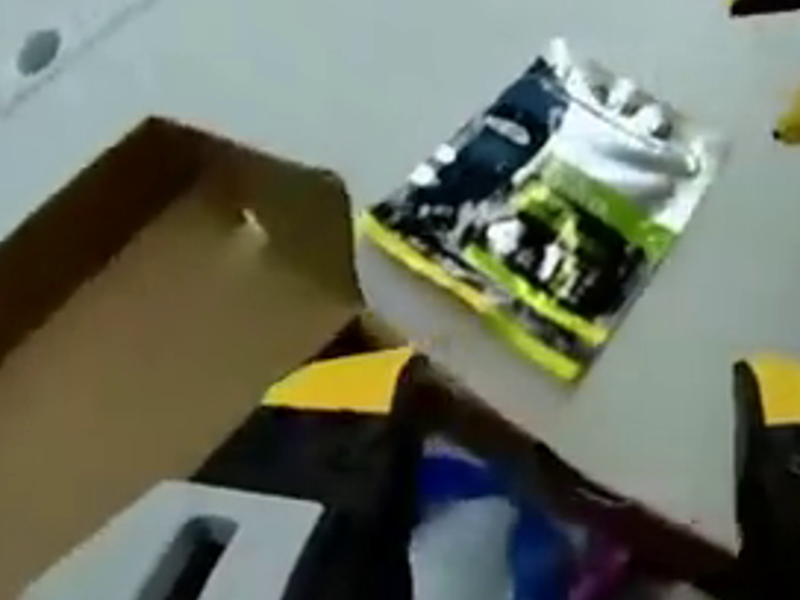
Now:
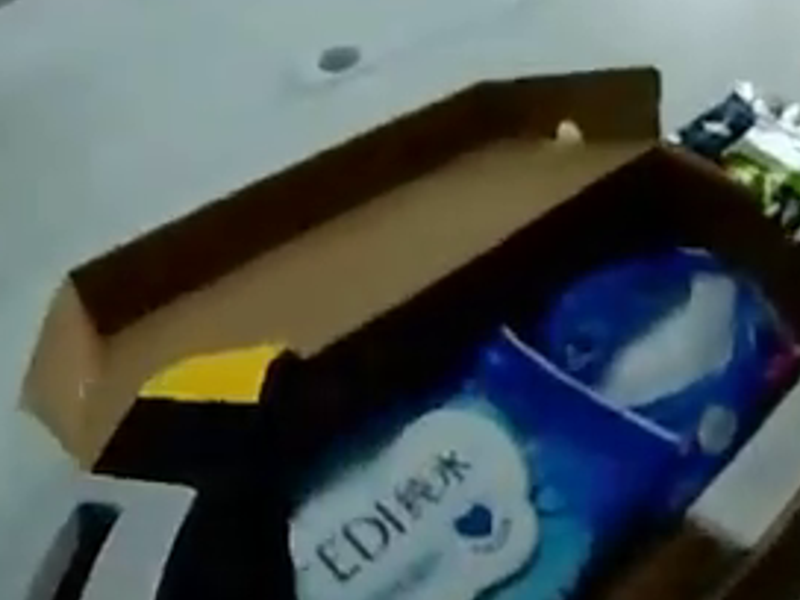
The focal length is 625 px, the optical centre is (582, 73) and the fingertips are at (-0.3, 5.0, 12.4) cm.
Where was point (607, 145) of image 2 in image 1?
[298, 278]
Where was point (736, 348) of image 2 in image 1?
out of view
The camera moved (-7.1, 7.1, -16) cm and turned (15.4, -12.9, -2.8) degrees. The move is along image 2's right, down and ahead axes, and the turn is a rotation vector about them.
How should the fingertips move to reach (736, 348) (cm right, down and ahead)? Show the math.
In image 1: out of view, so can't triangulate
Estimated depth ≈ 24.5 cm
Right of the camera ≈ 6.6 cm
Down from the camera ≈ 11.8 cm
Offset = (right, down, depth) - fingertips = (6.6, 11.8, 24.5) - (-0.3, 5.0, 12.4) = (6.9, 6.8, 12.1) cm
Between the fingers? no
